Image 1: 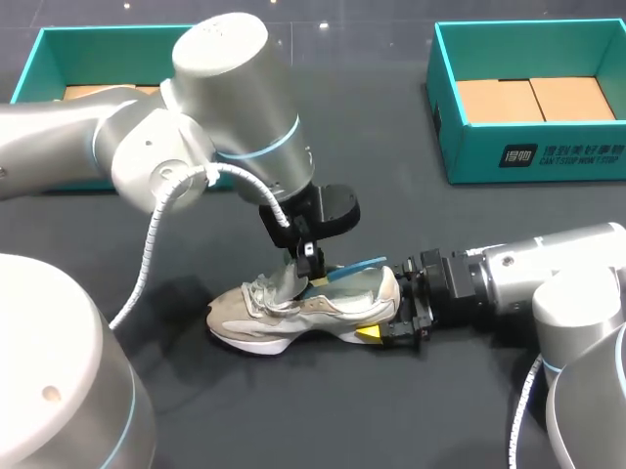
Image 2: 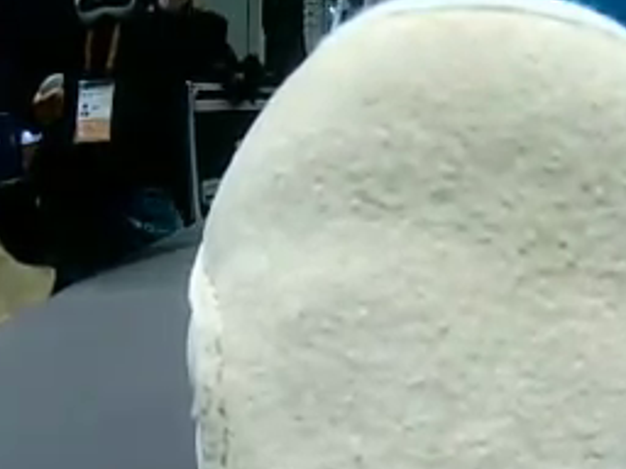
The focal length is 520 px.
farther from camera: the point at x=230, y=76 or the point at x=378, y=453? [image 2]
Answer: point at x=230, y=76
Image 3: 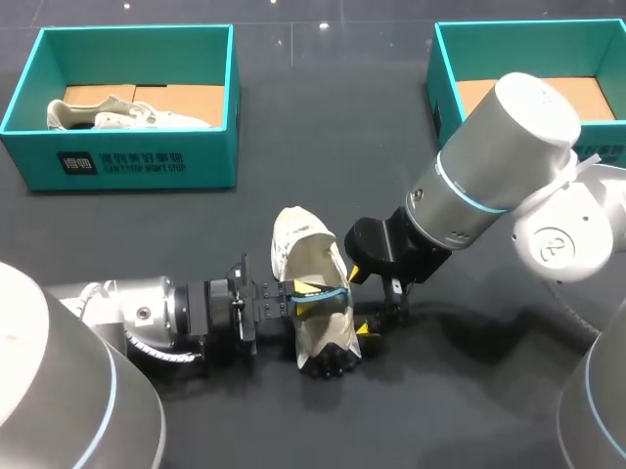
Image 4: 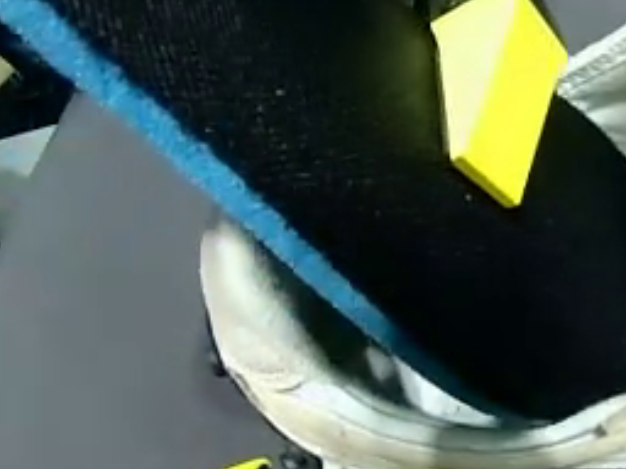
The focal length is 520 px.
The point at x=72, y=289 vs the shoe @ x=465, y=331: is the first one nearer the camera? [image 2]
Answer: No
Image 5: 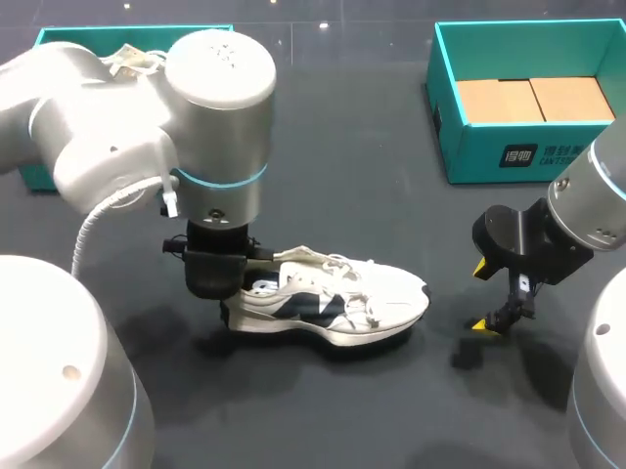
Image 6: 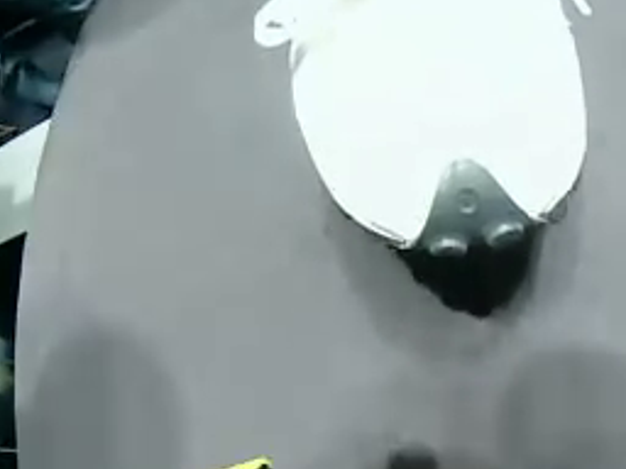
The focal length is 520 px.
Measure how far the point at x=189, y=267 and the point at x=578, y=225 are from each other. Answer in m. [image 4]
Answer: 0.189
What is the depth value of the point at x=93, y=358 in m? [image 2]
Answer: 0.273
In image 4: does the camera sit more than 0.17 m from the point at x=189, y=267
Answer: Yes
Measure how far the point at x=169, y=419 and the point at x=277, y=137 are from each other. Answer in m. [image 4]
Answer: 0.181
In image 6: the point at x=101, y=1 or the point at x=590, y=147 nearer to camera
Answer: point at x=590, y=147
